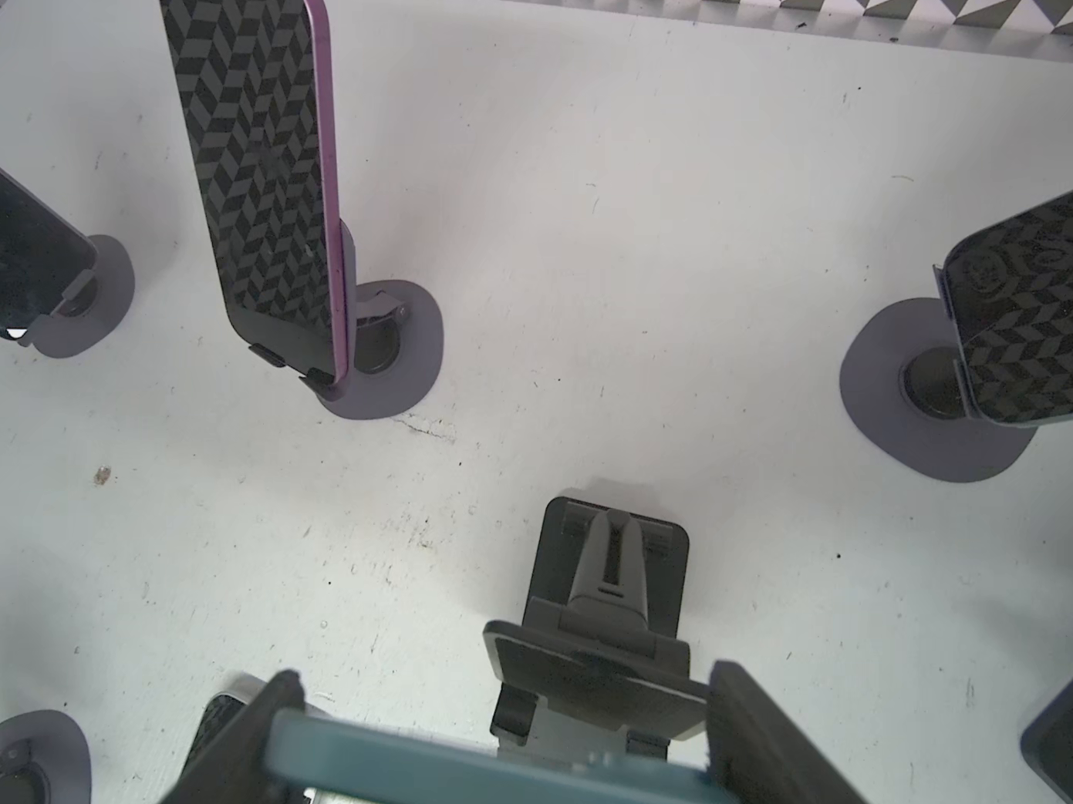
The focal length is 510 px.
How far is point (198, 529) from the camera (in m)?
0.295
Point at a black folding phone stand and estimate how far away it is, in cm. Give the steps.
Pixel: (1047, 339)
Edge pixels: (989, 226), (1072, 417)
Size in the image = √((1072 - 989)² + (417 - 226)²) = 208 px
True size ≈ 6.9 cm
Distance from the camera = focal length · true size / size in the image = 510 · 6.9 / 208 = 16.9 cm
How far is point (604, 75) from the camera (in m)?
0.330
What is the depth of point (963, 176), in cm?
27.5
